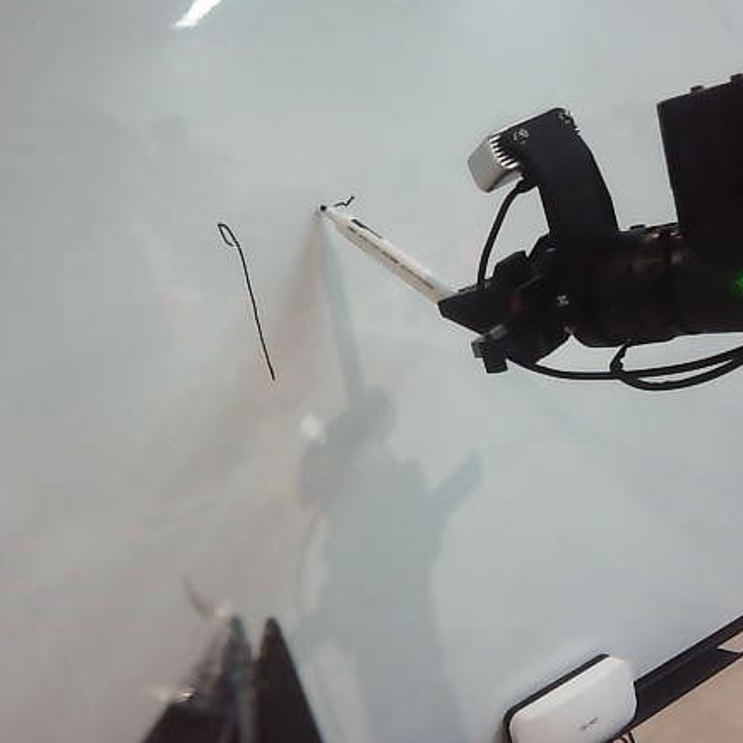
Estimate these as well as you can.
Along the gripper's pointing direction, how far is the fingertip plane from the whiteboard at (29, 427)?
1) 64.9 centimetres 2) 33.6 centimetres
2) 33.6 centimetres
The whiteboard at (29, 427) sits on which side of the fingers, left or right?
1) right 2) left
2) left
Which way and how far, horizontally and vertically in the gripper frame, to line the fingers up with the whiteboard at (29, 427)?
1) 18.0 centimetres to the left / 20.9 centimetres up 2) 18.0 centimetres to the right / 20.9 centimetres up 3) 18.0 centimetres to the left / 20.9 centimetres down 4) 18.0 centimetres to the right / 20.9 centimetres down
3) 18.0 centimetres to the left / 20.9 centimetres down
